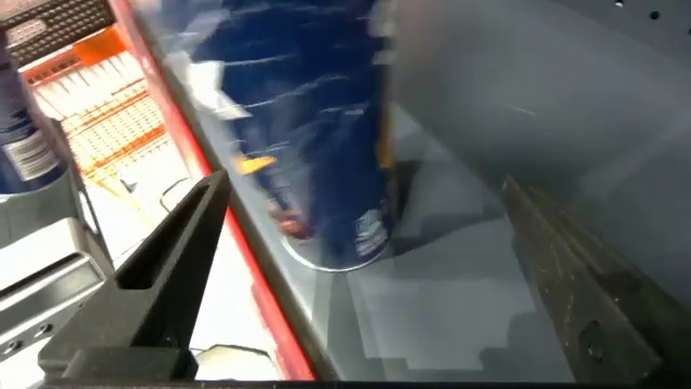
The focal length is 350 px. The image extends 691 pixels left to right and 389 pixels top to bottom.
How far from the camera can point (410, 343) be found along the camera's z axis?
17.1cm

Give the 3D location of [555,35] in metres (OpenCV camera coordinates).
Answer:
(0.156, -0.116, 0.261)

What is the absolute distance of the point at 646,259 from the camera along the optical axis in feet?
0.575

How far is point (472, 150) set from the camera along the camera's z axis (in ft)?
0.737

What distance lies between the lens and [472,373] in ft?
0.525

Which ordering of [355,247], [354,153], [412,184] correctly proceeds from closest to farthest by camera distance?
[354,153] → [355,247] → [412,184]

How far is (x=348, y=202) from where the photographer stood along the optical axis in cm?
13.1

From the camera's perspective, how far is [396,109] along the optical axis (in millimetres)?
253

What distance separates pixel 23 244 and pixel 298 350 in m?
0.350

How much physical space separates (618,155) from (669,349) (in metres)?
0.185

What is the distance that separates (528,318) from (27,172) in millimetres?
371

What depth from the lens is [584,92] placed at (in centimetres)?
23.3

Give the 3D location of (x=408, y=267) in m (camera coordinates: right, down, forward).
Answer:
(0.035, 0.040, 0.191)

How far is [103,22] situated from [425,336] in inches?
28.09

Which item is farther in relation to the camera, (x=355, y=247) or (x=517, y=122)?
(x=517, y=122)

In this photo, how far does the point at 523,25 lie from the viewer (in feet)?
0.900

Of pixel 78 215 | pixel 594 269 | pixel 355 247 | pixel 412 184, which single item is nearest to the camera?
pixel 594 269

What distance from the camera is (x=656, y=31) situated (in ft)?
0.771

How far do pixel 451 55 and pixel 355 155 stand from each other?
0.205 metres

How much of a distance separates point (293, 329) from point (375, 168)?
0.099 m

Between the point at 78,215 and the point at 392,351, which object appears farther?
the point at 78,215

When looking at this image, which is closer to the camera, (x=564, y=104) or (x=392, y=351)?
(x=392, y=351)

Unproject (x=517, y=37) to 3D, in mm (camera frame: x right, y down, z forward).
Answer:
(132, -118, 269)
